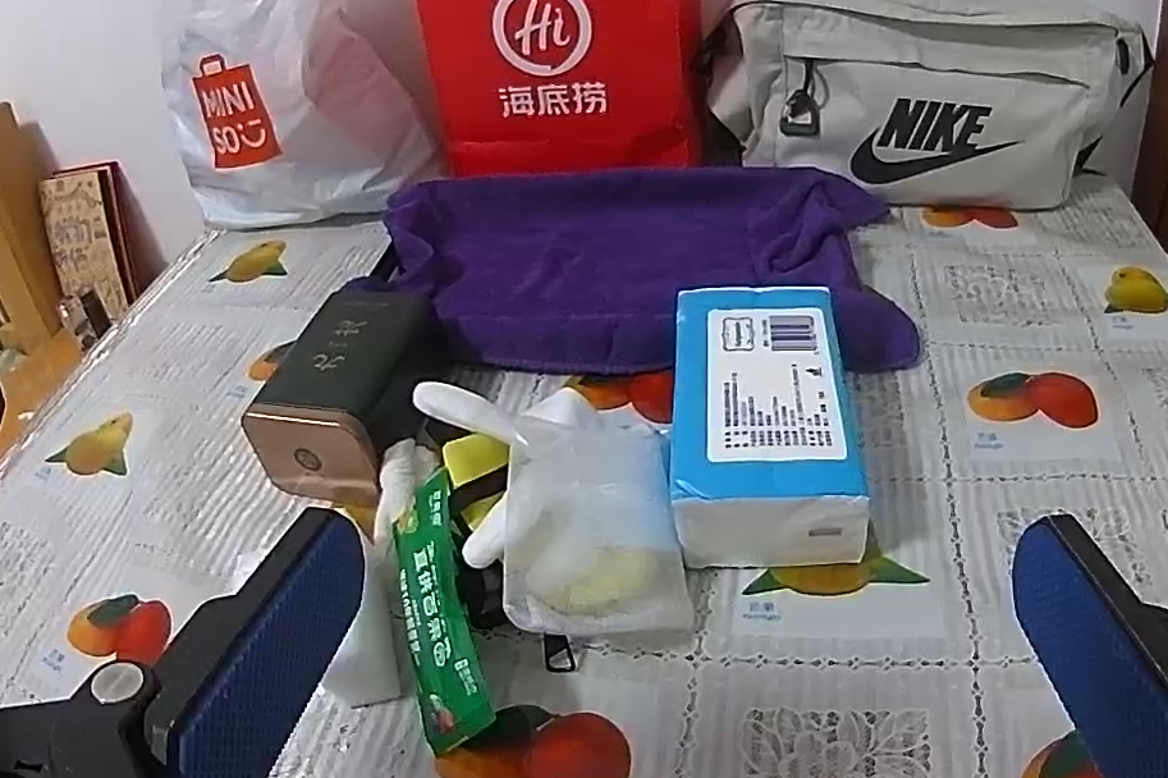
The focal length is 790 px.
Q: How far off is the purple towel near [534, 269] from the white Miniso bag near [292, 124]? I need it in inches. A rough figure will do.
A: They're about 10 in apart.
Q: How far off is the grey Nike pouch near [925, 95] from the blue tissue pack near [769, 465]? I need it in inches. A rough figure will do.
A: They're about 15 in apart.
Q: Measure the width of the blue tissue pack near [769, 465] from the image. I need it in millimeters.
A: 87 mm, roughly.
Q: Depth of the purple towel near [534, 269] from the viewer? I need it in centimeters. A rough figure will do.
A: 59 cm from the camera.
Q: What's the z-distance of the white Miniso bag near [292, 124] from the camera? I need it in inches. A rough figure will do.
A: The camera is 24 in from the white Miniso bag near [292, 124].
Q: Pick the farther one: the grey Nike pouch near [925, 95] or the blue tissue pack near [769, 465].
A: The farther one is the grey Nike pouch.
